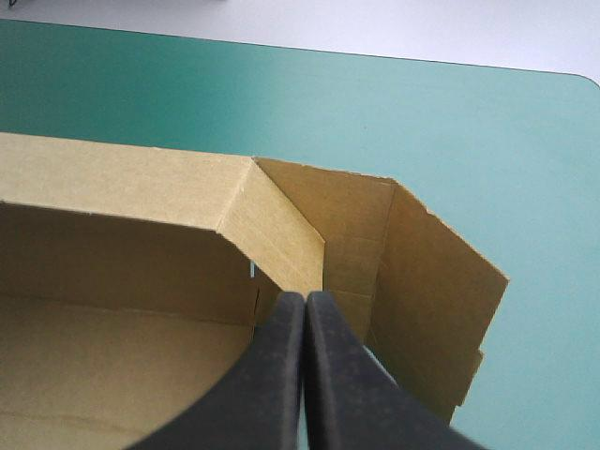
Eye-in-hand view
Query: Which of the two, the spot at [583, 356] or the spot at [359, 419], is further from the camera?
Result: The spot at [583, 356] is farther.
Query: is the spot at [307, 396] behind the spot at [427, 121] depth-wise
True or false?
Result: False.
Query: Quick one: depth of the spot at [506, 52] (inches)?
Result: It's about 25.4 in away.
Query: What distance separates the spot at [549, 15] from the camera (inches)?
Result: Maybe 27.1 in.
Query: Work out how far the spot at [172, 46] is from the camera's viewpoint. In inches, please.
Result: 25.5 in from the camera.
